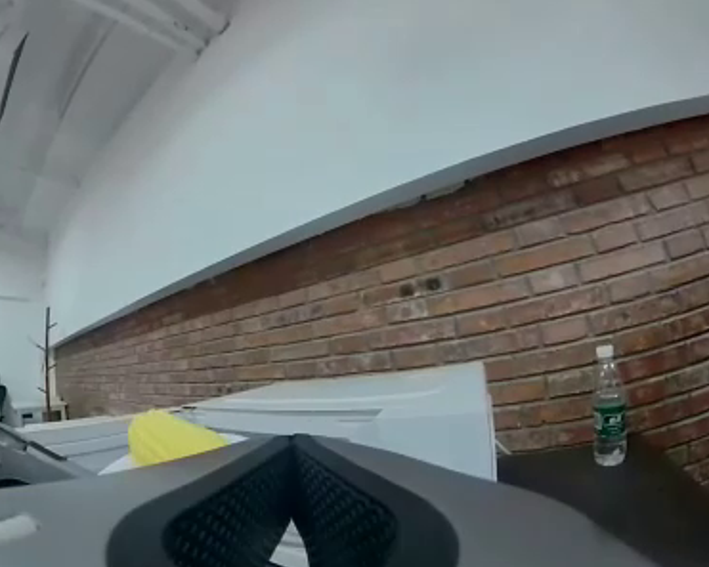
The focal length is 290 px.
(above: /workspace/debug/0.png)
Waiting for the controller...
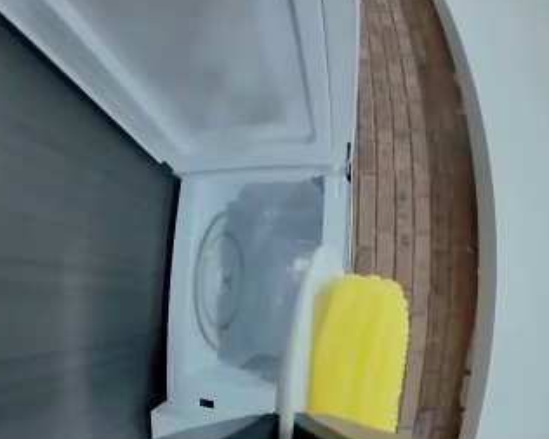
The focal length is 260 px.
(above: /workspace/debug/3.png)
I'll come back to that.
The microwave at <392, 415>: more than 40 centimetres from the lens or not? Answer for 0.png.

nope

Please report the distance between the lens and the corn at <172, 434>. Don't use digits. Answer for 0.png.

seventeen centimetres

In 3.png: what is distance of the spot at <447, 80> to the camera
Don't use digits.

eighty-six centimetres

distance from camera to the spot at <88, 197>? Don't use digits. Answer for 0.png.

one hundred seventy-seven centimetres

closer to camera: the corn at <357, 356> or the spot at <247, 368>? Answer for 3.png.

the corn at <357, 356>

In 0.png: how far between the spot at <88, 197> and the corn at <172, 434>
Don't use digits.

two hundred seventy-seven centimetres

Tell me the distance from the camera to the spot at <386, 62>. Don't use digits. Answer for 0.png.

seventy-three centimetres

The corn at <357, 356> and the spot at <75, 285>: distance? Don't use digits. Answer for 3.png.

twenty-six centimetres

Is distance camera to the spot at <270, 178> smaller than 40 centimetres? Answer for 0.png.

nope

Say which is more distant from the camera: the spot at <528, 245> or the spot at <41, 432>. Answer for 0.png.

the spot at <528, 245>

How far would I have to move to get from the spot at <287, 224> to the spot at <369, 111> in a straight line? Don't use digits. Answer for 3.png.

fifty-seven centimetres

